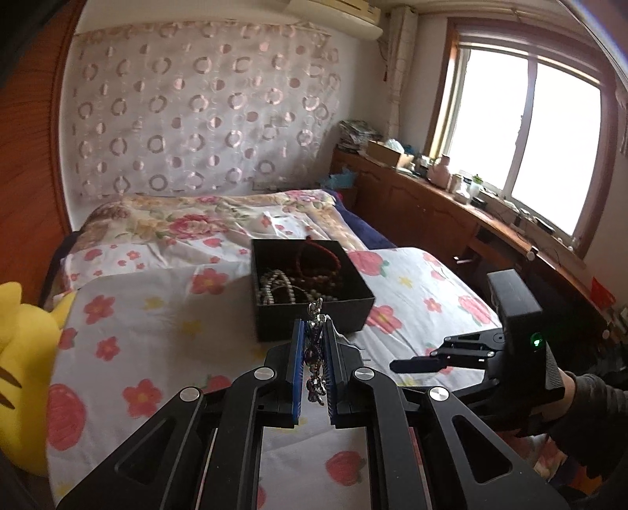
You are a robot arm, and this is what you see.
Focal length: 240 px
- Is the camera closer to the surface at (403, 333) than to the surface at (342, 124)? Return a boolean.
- True
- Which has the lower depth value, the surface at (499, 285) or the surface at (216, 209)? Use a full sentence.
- In this photo, of the surface at (499, 285) and the surface at (216, 209), the one closer to the camera is the surface at (499, 285).
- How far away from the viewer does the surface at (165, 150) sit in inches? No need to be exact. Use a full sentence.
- In camera coordinates, the surface at (165, 150) has a depth of 56 inches.
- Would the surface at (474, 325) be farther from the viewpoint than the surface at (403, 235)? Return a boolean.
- False
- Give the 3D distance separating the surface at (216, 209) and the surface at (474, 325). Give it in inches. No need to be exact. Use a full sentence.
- As the crow flies, the surface at (216, 209) to the surface at (474, 325) is 45 inches.
